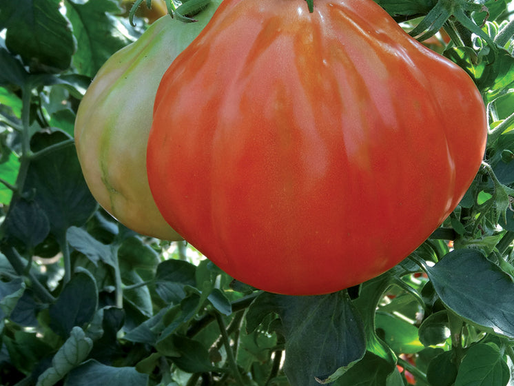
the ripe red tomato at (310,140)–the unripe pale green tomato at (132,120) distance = 8.8cm
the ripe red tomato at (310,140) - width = 9.3cm
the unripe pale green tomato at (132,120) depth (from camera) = 34.8cm
